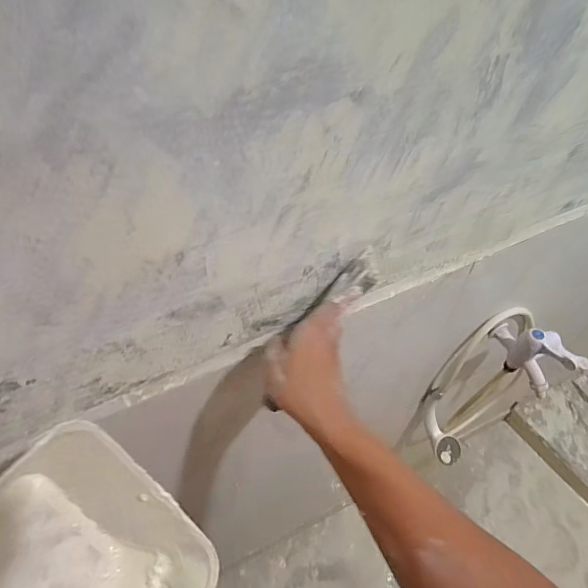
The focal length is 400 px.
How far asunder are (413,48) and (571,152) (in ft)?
1.019

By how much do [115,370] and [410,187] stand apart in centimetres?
33.8

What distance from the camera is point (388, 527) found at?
0.314 meters

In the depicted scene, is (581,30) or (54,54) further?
(581,30)

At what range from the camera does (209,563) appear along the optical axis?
1.028 ft

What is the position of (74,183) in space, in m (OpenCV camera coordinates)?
(-0.136, -0.069, 0.251)

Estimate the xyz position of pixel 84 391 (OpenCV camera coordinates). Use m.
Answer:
(-0.202, 0.094, 0.388)

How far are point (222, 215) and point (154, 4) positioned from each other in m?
0.142

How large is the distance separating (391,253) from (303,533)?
3.698 feet

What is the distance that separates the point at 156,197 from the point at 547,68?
36.6 centimetres

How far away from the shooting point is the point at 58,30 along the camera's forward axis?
199 millimetres

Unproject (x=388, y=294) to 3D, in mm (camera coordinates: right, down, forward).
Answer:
(118, 1, 507)

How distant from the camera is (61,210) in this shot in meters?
0.258

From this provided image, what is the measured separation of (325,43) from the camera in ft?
0.866

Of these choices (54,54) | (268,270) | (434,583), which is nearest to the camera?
(54,54)

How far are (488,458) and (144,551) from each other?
4.524 feet

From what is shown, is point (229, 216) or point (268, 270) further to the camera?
point (268, 270)

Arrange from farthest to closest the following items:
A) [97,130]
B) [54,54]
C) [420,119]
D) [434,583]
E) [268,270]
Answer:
1. [268,270]
2. [420,119]
3. [434,583]
4. [97,130]
5. [54,54]

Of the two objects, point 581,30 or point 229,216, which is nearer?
point 229,216

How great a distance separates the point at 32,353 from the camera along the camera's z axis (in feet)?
1.087

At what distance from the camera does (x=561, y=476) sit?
132.8 centimetres

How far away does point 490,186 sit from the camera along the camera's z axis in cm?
45.8

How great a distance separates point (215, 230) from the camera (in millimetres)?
328
